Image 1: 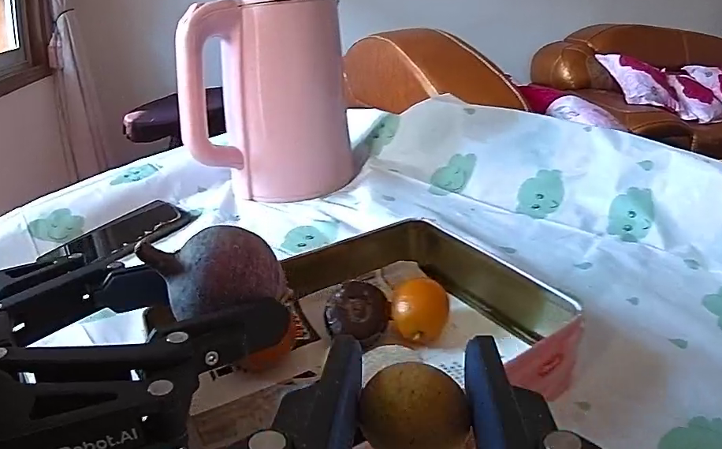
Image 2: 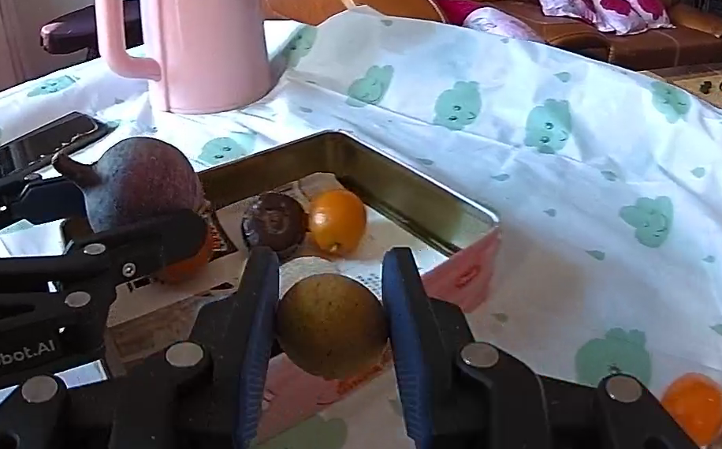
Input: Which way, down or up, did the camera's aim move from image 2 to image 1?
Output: Up.
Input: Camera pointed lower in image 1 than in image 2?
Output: No.
